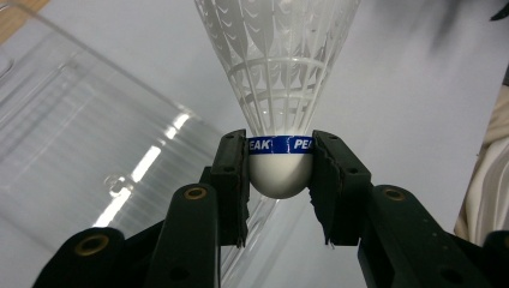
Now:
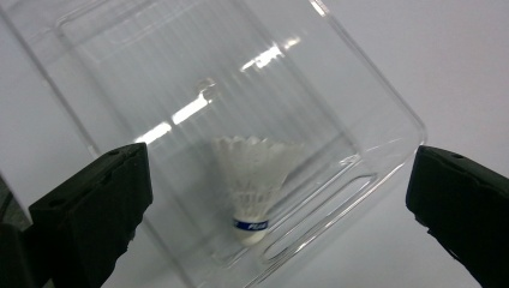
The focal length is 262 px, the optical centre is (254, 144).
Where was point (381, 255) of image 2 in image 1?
[312, 271]
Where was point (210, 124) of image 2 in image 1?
[127, 214]
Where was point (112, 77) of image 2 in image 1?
[18, 206]
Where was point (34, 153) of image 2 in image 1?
out of view
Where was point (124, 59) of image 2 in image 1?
[26, 185]
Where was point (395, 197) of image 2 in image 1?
[308, 216]
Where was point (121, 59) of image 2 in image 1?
[23, 186]
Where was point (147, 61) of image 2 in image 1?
[50, 179]
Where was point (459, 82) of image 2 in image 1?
[329, 99]
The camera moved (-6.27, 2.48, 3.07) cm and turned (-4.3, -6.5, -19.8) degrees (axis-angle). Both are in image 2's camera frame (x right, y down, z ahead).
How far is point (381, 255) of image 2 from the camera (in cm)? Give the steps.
Same point in image 1: (312, 271)
Lens distortion: small
Without the rotation = (312, 271) rotated by (4.3, 6.5, 19.8) degrees = (298, 267)
Parallax in x = 298 - 381 = -83 px
Pixels from centre = 298 - 254 = 44 px
Depth = (focal length * move right - pixels from centre * move ahead) / parallax = (262 * (-6.27) - 44 * 3.07) / (-83) = (-1642.74 - 135.08) / (-83) = -1777.82 / (-83) = 21.4 cm
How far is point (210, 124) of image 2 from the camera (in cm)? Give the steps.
Same point in image 1: (127, 214)
Lens distortion: small
Without the rotation = (127, 214) rotated by (4.3, 6.5, 19.8) degrees = (151, 152)
Parallax in x = 151 - 210 = -59 px
Pixels from centre = 151 - 254 = -103 px
Depth = (focal length * move right - pixels from centre * move ahead) / parallax = (262 * (-6.27) - (-103) * 3.07) / (-59) = (-1642.74 - (-316.21)) / (-59) = -1326.53 / (-59) = 22.5 cm
